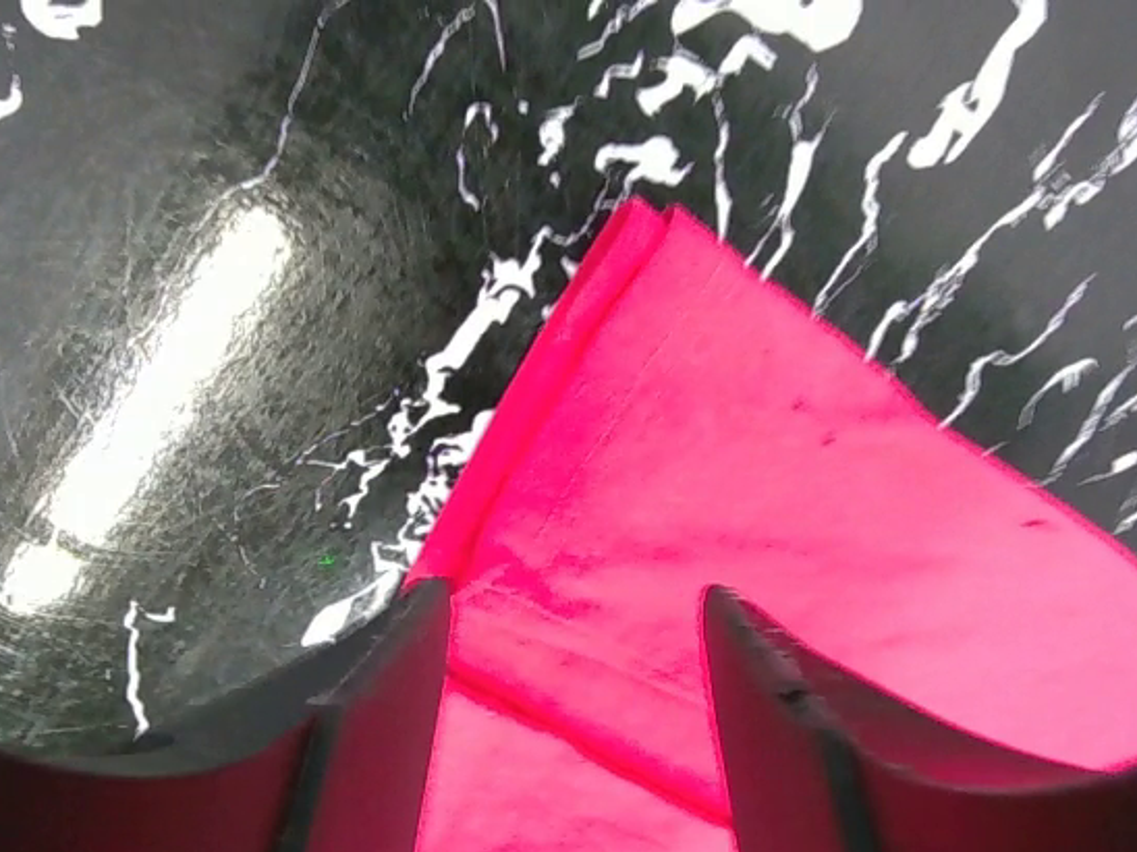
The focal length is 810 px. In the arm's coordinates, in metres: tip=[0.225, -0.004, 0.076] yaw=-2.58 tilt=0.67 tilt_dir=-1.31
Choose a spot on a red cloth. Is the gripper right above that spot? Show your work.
Red cloth: pixel (691, 436)
Spot straight below the gripper: (521, 523)
Offset right in the picture ~ 0.044 m
Offset up in the picture ~ 0.022 m
Picture right, in the arm's axes = (cos(yaw), sin(yaw)) = (cos(-2.58), sin(-2.58)) = (-0.846, -0.533)
Picture up, in the arm's axes = (-sin(yaw), cos(yaw)) = (0.533, -0.846)
Move = offset right * picture right + offset up * picture up = 0.044 * (-0.846, -0.533) + 0.022 * (0.533, -0.846) = (-0.025, -0.042) m
Goal = tip + move = (0.225, -0.004) + (-0.025, -0.042) = (0.200, -0.046) m
Length of the move = sqrt((-0.025)**2 + (-0.042)**2) = 0.049 m
Lined up (within 0.02 m)? 0.049 >= 0.02, so no
